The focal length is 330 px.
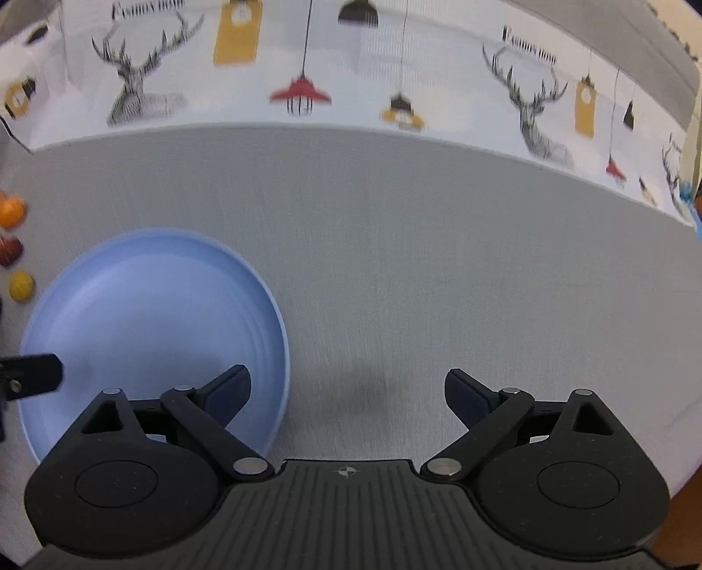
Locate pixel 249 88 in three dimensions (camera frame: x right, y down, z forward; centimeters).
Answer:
(-13.4, -26.1, 36.4)

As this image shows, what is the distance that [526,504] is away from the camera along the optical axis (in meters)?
0.041

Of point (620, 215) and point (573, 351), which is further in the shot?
point (620, 215)

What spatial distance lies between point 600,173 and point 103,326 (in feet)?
2.480

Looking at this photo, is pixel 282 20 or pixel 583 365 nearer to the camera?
pixel 583 365

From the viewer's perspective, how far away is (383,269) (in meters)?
0.259

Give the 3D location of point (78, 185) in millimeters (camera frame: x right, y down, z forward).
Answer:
(-298, -111, 255)

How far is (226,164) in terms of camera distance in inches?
11.77

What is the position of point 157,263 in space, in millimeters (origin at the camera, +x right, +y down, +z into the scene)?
(-143, -17, 213)

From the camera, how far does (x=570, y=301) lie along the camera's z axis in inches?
10.93

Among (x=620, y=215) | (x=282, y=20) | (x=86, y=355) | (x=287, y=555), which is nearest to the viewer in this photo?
(x=287, y=555)

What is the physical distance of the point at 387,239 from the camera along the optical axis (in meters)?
0.278

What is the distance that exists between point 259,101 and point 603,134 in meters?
0.646

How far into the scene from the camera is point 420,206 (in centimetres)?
30.8

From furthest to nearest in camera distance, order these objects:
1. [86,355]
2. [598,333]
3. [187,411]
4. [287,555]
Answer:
[598,333]
[86,355]
[187,411]
[287,555]

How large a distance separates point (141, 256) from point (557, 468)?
0.262 metres

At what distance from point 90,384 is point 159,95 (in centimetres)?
38.7

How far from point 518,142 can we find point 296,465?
529mm

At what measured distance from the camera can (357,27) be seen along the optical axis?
14.01 inches

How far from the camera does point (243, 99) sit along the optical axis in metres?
0.361

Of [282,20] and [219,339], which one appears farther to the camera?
[282,20]

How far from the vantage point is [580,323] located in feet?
0.870

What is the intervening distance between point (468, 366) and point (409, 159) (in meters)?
0.238
